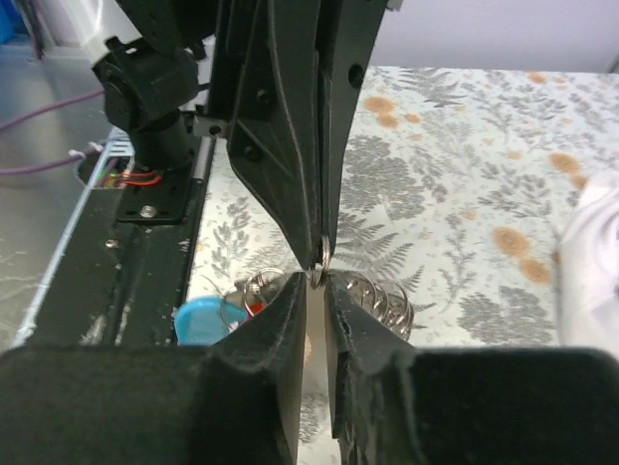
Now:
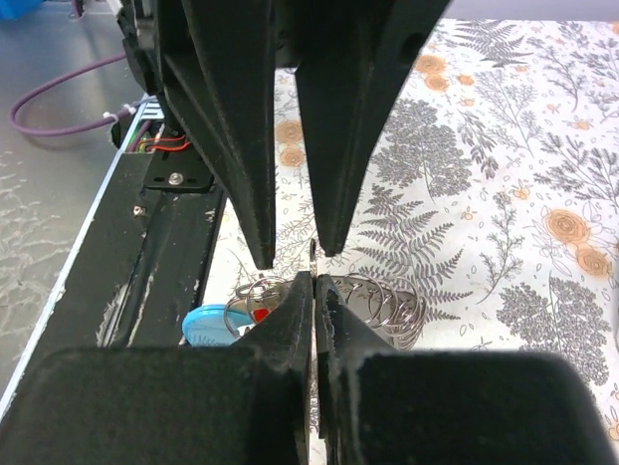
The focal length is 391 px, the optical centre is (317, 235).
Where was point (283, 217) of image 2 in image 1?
[255, 244]
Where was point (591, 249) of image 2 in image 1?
[531, 260]
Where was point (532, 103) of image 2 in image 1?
[470, 137]
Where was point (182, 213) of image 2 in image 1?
[156, 244]
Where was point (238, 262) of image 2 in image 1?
[214, 288]
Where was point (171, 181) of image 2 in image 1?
[144, 214]
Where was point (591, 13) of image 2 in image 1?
[509, 64]
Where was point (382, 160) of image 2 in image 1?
[345, 189]
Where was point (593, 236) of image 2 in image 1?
[532, 248]
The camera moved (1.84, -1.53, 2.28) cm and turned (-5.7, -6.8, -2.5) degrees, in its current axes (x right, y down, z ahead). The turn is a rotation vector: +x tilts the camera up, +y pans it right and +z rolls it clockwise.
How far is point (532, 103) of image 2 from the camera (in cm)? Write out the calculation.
In image 1: (470, 137)
Lens distortion: small
Corrected for the turn = (470, 137) rotated by (5.7, 6.8, 2.5) degrees = (538, 96)
Parallax in y = 96 - 103 = -7 px, too small to triangulate
Depth ≈ 46.8 cm
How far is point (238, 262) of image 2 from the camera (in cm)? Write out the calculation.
In image 1: (214, 288)
Lens distortion: small
Corrected for the turn = (214, 288) rotated by (5.7, 6.8, 2.5) degrees = (262, 245)
Parallax in x = 262 - 238 = 24 px
Pixels from centre = 262 - 317 = -55 px
Depth = (focal length · move right - pixels from centre · move ahead) / parallax = (391 · 1.84 - (-55) · 2.28) / 24 = (719.44 - (-125.4)) / 24 = 844.84 / 24 = 35.2 cm
